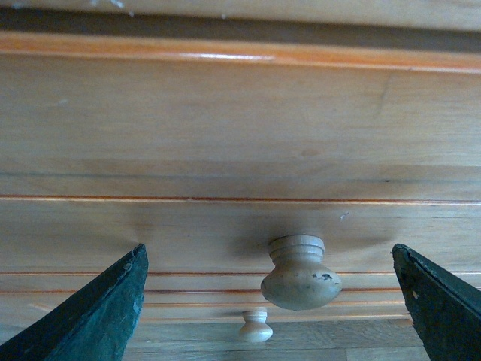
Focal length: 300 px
Estimate the distance from the fingertips to the small round pale knob at (254, 331).
14.4 centimeters
